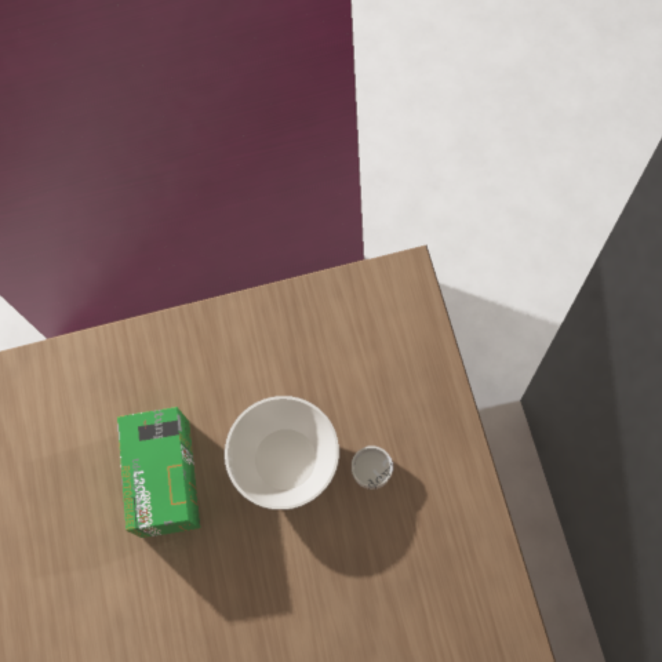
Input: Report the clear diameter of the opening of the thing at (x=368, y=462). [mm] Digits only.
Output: 33
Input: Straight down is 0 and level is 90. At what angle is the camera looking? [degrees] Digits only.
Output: 19
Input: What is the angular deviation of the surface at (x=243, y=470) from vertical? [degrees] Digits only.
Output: 32
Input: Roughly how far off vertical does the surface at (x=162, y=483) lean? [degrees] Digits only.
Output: 90
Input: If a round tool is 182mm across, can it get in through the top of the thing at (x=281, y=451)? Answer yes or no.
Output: No
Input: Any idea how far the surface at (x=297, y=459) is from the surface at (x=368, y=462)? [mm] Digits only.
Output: 65
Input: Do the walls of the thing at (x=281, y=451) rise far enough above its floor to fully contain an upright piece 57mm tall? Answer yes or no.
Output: No
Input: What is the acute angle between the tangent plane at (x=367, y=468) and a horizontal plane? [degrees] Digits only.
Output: 0
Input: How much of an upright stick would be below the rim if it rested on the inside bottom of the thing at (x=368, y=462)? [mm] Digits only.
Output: 14
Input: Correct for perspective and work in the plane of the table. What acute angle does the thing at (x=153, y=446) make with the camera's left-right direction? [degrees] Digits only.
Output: 81
